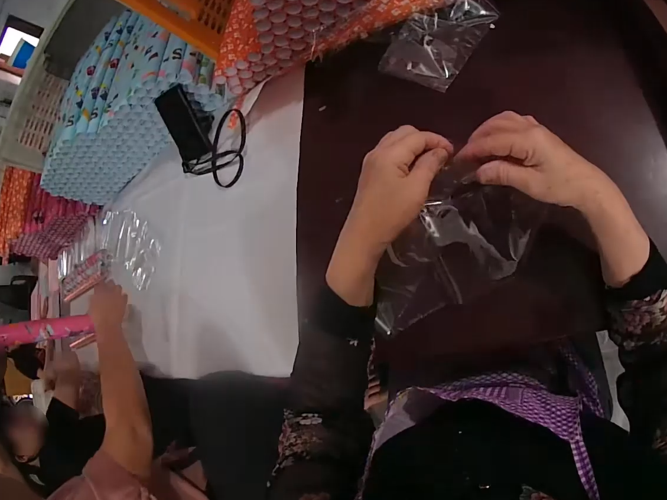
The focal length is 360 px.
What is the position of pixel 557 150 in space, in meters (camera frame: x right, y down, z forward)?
(0.173, -0.086, 0.243)

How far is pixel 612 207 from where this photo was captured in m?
0.239

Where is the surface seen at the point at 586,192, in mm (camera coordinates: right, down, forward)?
(204, -54, 243)

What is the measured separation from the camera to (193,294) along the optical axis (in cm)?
66.3

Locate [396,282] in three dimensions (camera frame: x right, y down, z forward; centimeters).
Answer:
(7.6, 3.9, 43.0)

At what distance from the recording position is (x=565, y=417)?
24.3cm

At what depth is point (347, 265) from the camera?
0.314 meters

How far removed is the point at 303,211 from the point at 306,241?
0.158ft

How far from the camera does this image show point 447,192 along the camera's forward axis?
15.80 inches

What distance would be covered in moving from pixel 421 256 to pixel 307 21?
0.435 m

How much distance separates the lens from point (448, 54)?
46.0cm

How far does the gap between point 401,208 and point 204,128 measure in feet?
1.876

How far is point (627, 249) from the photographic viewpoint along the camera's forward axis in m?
0.240

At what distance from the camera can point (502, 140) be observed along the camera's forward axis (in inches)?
10.95

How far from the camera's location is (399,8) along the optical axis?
0.466 meters
